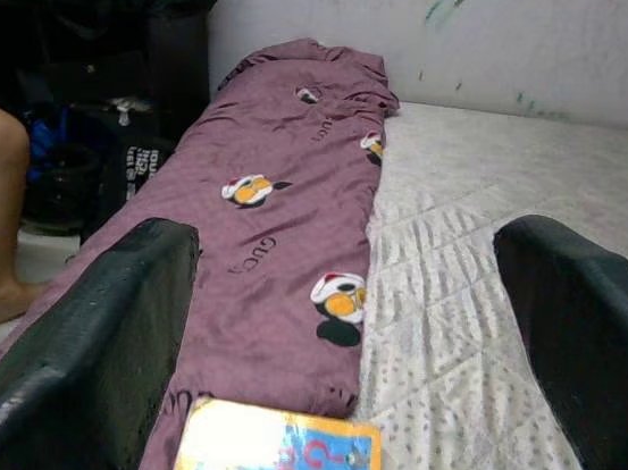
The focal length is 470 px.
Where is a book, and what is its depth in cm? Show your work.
Position in the image: (277, 447)
Edge pixels: (182, 439), (381, 439)
Apparent size = 381 - 182 = 199 px
Real size ≈ 18.4 cm
Depth = focal length · real size / apparent size = 470 · 18.4 / 199 = 43.5 cm
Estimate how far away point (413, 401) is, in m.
0.517
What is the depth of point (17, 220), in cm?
97.9
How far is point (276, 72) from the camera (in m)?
1.272
